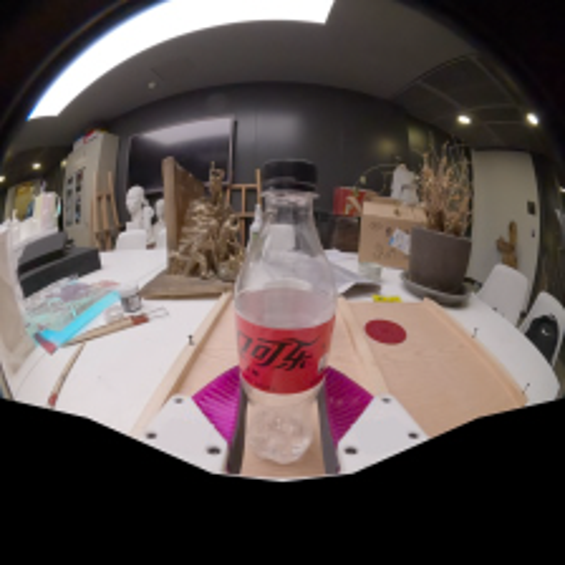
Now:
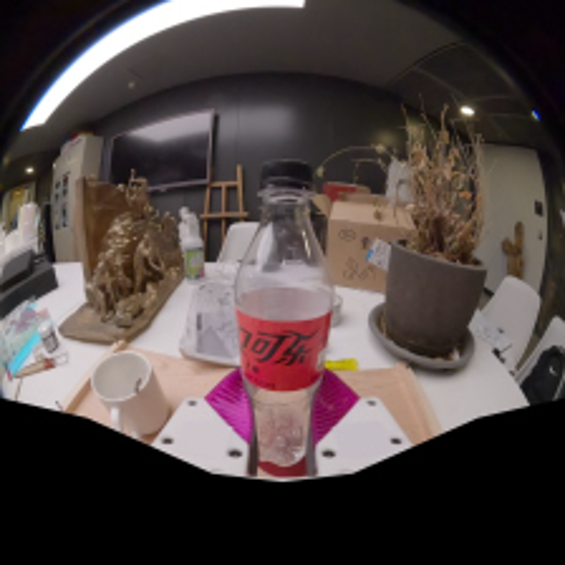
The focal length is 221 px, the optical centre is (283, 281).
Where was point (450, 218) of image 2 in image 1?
[446, 212]
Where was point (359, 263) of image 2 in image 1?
[384, 247]
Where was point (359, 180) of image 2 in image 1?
[366, 185]
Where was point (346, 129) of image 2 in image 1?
[355, 138]
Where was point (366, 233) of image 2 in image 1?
[390, 224]
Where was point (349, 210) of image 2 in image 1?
[376, 208]
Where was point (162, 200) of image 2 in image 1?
hidden
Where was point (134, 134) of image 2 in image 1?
[154, 135]
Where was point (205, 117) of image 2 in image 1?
[225, 122]
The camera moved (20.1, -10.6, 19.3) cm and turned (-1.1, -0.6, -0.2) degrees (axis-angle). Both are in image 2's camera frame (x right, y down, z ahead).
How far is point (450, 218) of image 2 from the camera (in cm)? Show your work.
In image 1: (446, 212)
Lens distortion: too large to triangulate
Estimated depth ~ 31.0 cm
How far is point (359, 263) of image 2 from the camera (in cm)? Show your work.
In image 1: (384, 247)
Lens distortion: too large to triangulate
Estimated depth ~ 65.9 cm
